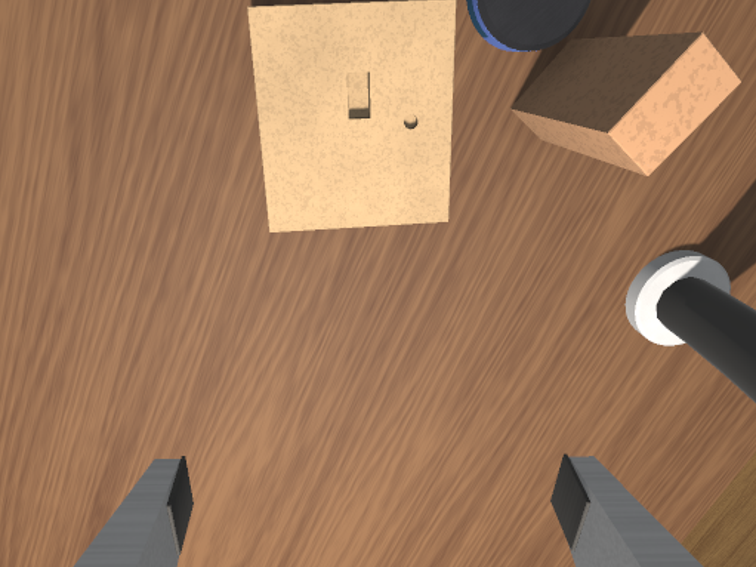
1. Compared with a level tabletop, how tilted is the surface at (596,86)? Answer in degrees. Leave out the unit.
90
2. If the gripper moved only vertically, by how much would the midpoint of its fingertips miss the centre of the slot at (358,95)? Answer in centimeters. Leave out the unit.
7
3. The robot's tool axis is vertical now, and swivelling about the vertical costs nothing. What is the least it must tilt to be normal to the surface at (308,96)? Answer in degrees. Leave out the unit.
0
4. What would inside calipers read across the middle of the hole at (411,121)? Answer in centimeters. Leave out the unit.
1
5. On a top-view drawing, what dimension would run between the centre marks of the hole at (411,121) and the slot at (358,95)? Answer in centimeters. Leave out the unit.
4
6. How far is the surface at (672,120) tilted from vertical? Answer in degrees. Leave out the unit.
90
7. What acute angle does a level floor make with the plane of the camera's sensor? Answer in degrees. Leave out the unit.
22
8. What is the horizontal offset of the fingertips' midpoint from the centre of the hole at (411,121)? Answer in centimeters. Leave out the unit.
8
